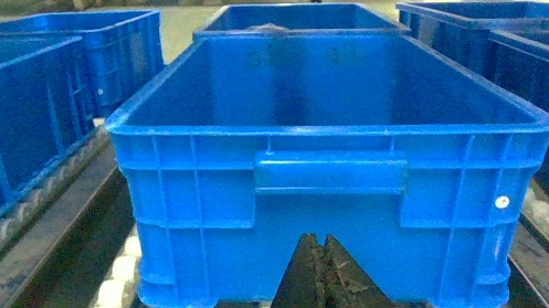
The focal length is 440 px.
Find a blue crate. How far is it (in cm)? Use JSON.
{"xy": [363, 139], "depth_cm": 29.9}
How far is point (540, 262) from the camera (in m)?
0.394
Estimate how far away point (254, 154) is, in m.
0.311
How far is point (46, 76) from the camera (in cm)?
63.0
